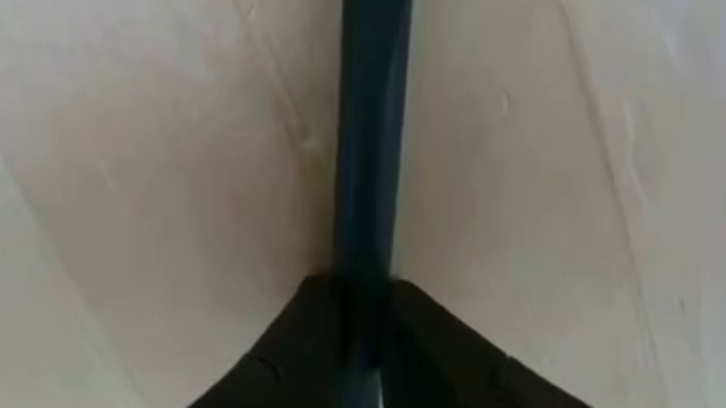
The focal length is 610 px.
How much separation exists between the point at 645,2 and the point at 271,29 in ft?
0.164

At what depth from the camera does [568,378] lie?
10.5cm

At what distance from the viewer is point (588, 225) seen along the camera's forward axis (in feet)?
0.314

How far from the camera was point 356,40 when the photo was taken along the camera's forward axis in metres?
0.084

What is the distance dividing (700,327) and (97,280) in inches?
3.82

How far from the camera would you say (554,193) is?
94 millimetres

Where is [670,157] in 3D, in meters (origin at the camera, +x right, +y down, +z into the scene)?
(0.044, -0.007, 0.092)

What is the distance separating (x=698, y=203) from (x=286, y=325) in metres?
0.063

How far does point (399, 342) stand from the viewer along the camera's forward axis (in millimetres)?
84

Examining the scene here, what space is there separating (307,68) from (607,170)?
4.6 centimetres

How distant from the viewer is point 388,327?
0.290 feet

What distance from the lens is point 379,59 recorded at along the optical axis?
84 mm

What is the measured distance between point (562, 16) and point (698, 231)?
3.9 cm

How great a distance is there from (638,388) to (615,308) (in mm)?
16

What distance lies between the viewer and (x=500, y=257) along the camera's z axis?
3.81 inches

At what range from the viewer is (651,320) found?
0.334 feet

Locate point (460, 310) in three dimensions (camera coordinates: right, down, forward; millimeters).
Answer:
(15, 17, 100)

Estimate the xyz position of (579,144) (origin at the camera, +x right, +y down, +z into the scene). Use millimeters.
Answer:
(31, -9, 91)

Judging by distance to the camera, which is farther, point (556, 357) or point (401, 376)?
point (556, 357)
